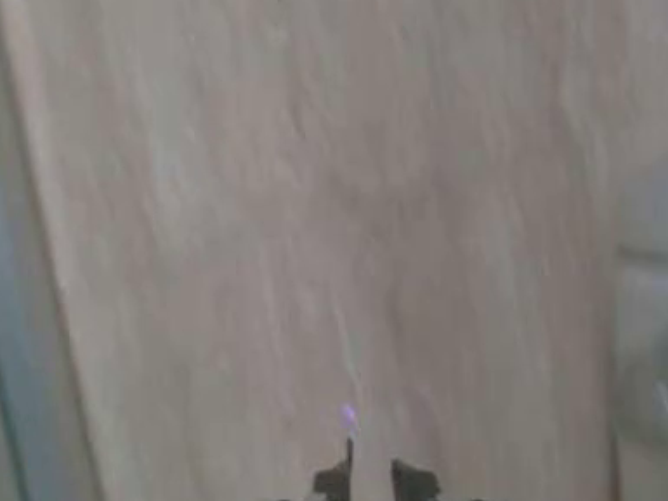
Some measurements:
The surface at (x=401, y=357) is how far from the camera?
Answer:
It's 367 mm away.
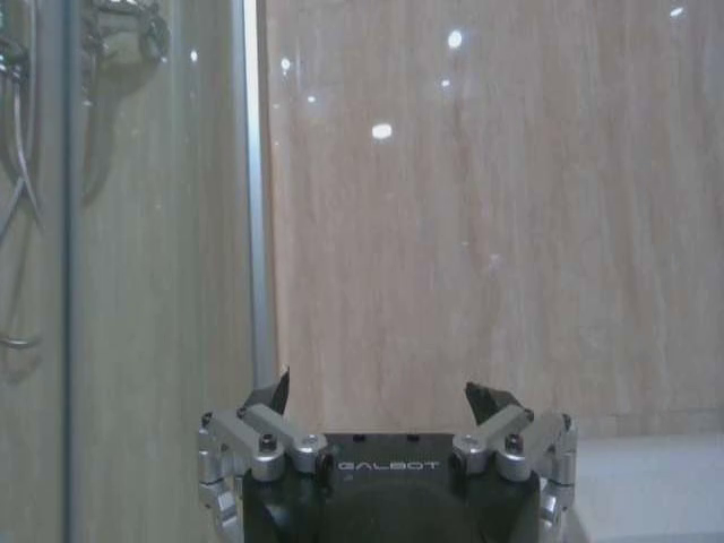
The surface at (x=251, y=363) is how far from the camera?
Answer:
It's 617 mm away.
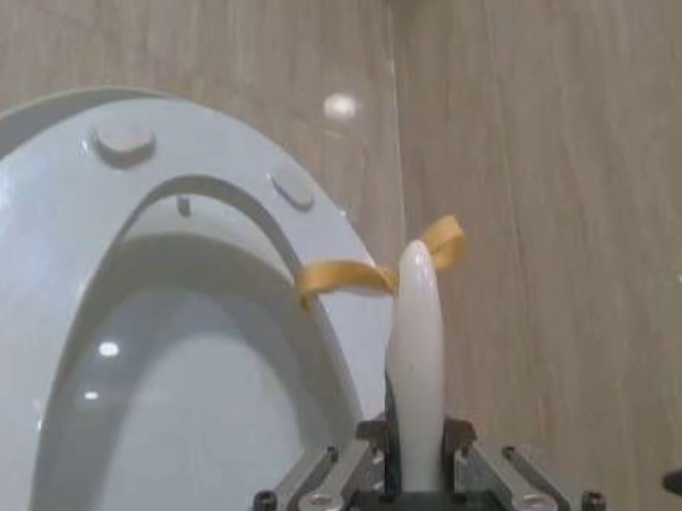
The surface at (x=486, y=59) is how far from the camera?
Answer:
It's 819 mm away.
